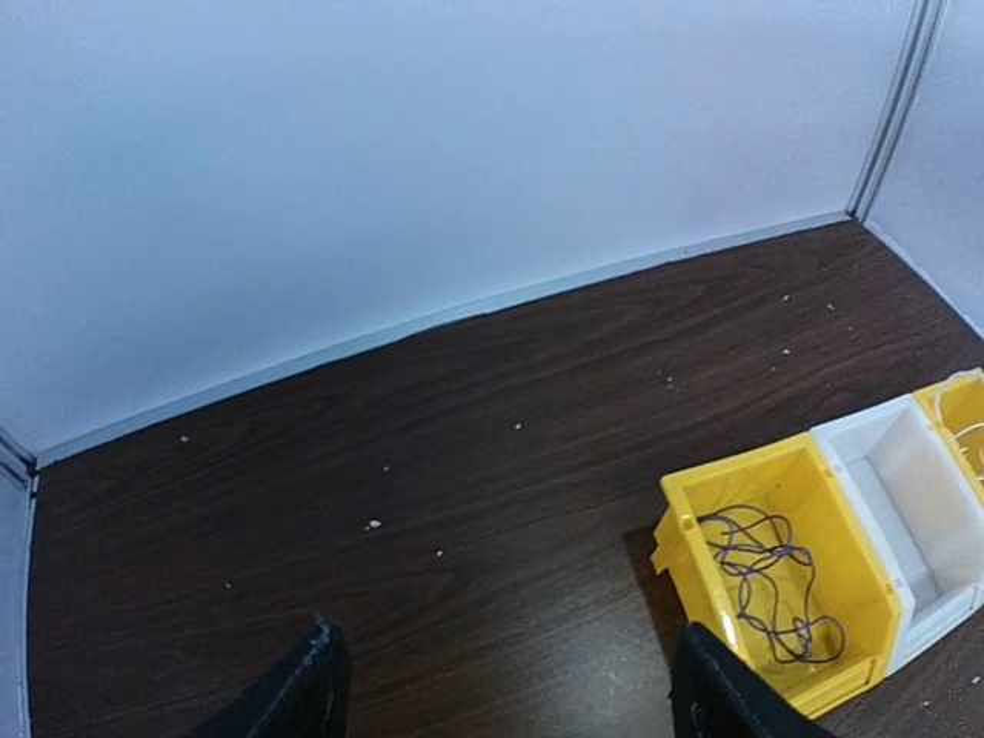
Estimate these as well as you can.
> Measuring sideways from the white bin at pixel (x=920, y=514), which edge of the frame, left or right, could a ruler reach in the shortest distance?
right
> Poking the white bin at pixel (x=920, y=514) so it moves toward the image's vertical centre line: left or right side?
right
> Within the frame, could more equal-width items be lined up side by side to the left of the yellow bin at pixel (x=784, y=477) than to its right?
yes
